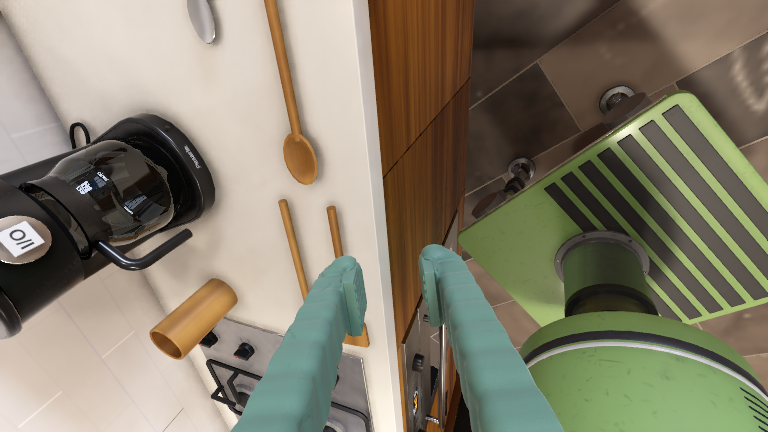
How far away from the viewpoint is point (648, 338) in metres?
0.477

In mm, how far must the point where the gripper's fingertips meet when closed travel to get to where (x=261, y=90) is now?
327

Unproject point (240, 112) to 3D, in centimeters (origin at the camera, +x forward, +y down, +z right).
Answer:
(46.7, -13.6, -18.9)

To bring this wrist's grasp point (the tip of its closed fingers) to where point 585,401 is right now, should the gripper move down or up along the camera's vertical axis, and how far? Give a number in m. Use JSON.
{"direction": "down", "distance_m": 0.187}

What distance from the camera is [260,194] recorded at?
0.532 m

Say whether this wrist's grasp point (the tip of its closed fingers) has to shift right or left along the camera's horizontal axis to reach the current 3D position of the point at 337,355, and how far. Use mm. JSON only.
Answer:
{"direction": "left", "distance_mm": 27}

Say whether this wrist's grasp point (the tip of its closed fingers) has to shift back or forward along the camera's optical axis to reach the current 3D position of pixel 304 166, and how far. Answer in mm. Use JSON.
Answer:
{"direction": "forward", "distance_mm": 237}

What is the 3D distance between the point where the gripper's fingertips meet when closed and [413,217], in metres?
0.492

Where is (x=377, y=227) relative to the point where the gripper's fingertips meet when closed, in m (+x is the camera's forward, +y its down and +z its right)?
(0.260, -0.028, -0.014)

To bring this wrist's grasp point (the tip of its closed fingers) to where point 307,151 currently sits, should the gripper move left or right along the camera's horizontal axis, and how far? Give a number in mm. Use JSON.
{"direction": "left", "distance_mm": 103}

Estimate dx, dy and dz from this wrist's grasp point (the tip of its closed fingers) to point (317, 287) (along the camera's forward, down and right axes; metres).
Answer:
(-0.029, -0.003, -0.043)

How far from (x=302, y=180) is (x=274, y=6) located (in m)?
0.199

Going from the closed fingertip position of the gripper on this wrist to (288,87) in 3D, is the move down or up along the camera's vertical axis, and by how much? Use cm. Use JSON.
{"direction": "up", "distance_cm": 19.2}

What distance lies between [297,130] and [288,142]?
0.024 meters

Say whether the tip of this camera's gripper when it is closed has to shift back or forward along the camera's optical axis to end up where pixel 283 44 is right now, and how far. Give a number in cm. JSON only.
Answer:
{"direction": "forward", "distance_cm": 15.8}

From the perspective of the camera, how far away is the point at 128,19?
456 mm

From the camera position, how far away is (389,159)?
545 millimetres

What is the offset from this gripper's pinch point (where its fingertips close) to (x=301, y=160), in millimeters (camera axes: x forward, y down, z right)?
(235, -116, -114)

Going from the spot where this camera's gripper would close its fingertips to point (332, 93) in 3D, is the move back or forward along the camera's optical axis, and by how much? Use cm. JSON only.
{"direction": "forward", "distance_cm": 17.5}
